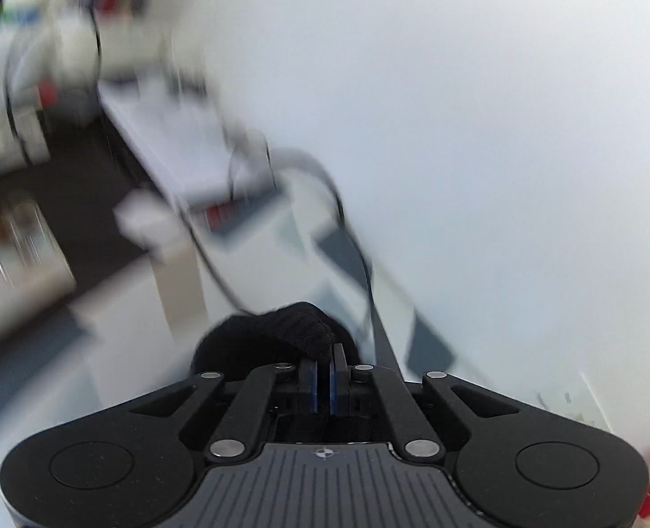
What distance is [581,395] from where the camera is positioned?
443mm

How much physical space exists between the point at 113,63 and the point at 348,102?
35.9 centimetres

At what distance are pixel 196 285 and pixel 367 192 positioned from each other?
0.872 feet

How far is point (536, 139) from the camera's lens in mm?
325

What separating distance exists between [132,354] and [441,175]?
388 mm

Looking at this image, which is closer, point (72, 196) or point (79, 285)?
point (79, 285)

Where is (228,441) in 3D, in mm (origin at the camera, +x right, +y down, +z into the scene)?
(-20, 37, 60)

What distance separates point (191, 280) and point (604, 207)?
0.498 m

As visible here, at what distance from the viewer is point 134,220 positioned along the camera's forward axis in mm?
271

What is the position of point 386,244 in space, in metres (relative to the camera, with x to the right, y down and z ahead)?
(0.087, -0.028, 0.467)

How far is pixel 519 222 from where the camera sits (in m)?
0.380

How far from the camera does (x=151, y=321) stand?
0.230 meters

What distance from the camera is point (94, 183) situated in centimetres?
25.9

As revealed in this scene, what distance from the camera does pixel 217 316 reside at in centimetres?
27.4

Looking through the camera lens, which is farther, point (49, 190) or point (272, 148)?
point (272, 148)

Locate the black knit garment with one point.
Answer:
[295, 330]

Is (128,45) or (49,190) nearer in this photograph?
(49,190)

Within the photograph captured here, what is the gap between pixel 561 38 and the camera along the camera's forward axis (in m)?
0.250

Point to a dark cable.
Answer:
[368,276]
